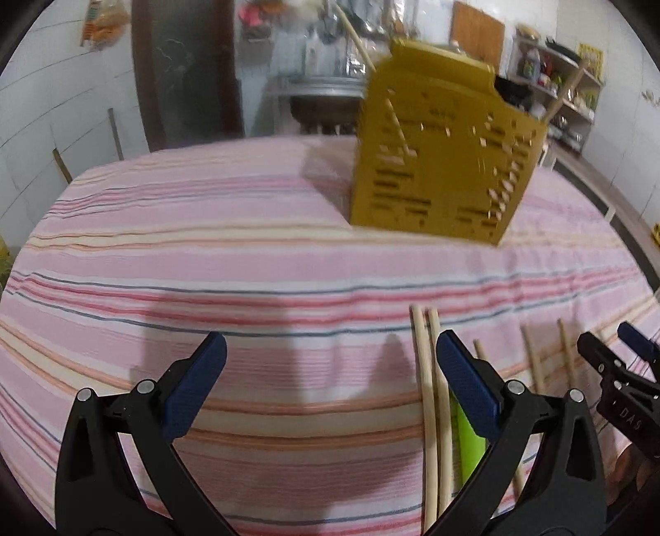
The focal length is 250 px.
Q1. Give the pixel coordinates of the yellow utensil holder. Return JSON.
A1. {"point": [437, 165]}

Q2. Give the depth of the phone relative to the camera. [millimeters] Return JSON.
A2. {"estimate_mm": null}

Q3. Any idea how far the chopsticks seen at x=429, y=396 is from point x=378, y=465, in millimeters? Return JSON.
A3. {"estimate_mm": 48}

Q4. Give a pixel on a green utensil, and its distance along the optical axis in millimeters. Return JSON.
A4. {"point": [468, 441], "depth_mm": 94}

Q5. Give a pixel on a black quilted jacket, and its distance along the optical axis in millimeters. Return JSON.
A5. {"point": null, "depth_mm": null}

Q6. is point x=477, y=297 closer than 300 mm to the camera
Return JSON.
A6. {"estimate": true}

